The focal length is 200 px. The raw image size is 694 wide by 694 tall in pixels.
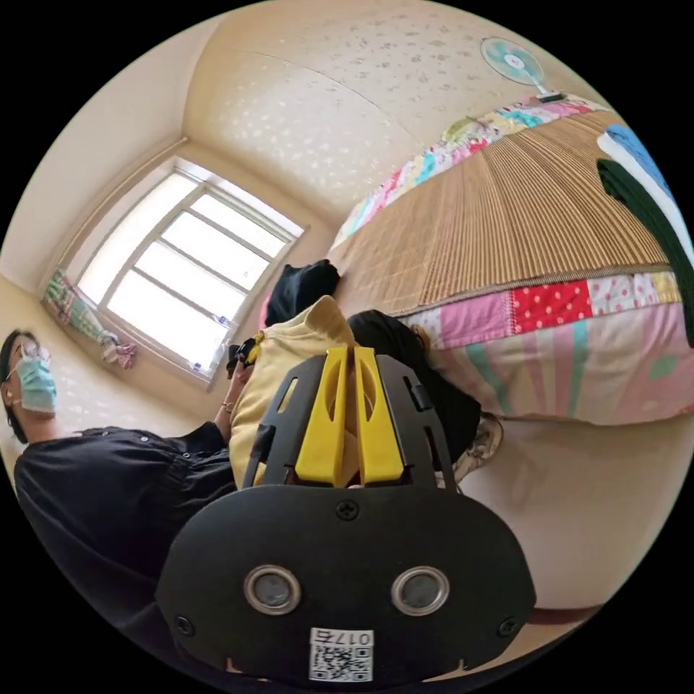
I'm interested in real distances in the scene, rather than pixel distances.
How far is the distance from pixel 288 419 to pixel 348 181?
1.99 m

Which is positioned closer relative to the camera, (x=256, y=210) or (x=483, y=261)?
(x=483, y=261)

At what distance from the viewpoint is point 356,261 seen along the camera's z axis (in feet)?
2.48

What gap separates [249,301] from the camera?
162.6 centimetres

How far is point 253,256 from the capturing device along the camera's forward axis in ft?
5.58

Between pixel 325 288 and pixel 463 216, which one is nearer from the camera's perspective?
pixel 463 216

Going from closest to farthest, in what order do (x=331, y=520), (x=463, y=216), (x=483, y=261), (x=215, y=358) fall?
(x=331, y=520) < (x=483, y=261) < (x=463, y=216) < (x=215, y=358)

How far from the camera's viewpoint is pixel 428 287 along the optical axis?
0.33 metres

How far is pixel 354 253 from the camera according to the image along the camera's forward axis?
84.7cm

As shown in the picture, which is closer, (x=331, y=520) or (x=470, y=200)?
(x=331, y=520)

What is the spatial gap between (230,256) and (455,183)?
6.130 feet

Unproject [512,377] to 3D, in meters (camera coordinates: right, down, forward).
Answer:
(0.243, 0.035, 0.239)

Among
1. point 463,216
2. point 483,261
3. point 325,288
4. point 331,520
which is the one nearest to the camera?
point 331,520

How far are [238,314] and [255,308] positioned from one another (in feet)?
0.57

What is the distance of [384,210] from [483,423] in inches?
39.01

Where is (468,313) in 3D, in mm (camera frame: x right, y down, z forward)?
(165, -55, 244)

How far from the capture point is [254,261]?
5.595 ft

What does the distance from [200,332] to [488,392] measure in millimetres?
1895

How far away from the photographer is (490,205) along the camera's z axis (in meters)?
0.28

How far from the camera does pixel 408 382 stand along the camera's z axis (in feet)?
0.31

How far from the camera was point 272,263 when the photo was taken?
5.751 feet

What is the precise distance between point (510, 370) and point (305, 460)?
11.52 inches

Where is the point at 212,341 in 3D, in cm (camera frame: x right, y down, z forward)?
(-114.6, -10.3, 149.6)
